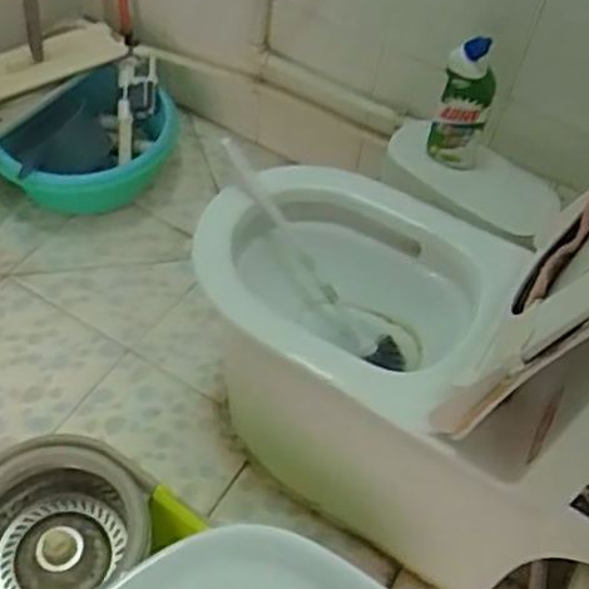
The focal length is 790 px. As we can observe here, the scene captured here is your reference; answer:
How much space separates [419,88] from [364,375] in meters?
0.654

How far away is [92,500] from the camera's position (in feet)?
3.518

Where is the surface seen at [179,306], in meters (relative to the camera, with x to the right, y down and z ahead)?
(-0.211, 0.022, 1.456)

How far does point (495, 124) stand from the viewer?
1.459 meters

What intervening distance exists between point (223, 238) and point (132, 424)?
0.403 m

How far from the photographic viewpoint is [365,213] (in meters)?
1.185

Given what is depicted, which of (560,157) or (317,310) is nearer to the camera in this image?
(317,310)

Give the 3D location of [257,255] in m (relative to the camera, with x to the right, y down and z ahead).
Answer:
(-0.054, -0.057, 1.153)

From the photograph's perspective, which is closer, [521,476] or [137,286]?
[521,476]

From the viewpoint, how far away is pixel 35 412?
4.285ft

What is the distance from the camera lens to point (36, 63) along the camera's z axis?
4.790 feet

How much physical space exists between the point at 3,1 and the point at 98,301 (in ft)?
1.934

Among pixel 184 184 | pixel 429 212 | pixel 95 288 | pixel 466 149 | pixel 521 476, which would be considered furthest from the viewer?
pixel 184 184

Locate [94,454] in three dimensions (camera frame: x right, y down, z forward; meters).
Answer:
(-0.258, 0.206, 1.021)

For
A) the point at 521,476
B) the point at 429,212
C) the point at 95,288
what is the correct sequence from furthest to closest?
1. the point at 95,288
2. the point at 429,212
3. the point at 521,476

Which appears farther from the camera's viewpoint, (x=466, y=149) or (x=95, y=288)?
(x=95, y=288)

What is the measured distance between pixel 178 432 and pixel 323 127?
67.9 centimetres

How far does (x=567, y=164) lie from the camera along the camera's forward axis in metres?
1.406

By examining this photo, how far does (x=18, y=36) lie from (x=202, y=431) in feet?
2.702

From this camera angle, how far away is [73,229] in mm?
1512

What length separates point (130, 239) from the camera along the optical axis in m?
1.541

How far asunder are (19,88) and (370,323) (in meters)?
0.791

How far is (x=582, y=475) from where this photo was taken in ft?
2.773
